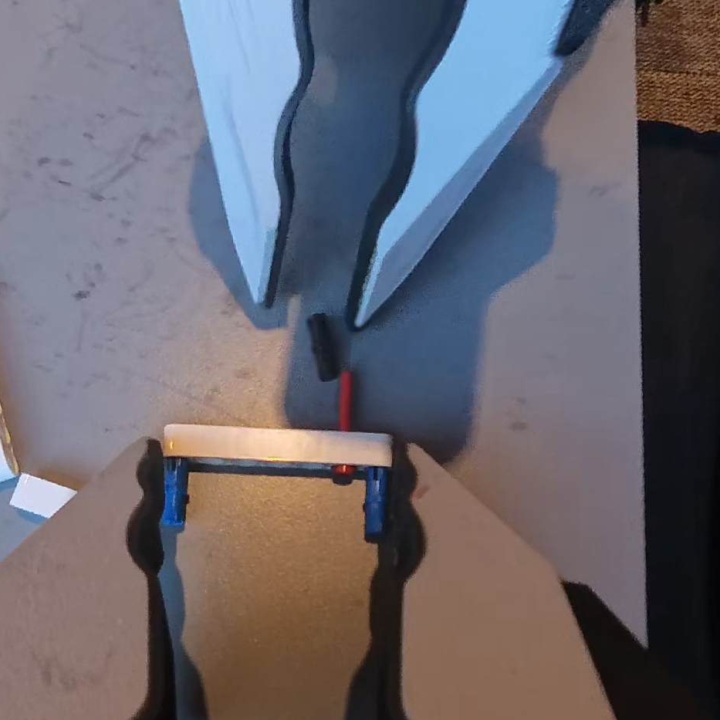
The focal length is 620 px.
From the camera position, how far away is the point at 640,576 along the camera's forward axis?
0.495ft

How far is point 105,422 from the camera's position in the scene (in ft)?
0.490

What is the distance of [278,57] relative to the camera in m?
0.131

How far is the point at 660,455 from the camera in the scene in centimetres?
26.0

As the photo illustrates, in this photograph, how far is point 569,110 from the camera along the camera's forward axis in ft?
0.662

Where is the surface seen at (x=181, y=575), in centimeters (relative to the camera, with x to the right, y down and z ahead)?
(-4.3, 5.1, 13.6)

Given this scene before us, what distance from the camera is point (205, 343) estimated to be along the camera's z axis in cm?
16.1

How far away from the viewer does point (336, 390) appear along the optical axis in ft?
0.527

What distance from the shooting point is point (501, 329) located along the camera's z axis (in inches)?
6.81

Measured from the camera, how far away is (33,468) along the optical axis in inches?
5.60
